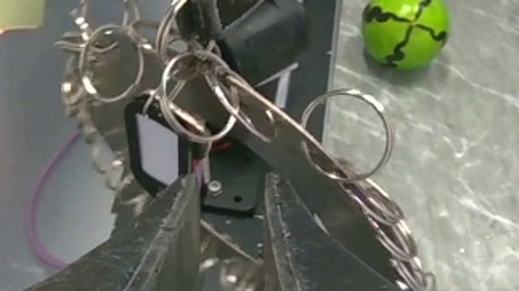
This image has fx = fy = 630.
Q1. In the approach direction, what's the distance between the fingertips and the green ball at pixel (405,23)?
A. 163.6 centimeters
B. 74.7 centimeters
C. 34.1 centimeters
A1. C.

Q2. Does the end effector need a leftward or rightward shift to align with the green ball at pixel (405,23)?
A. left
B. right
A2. B.

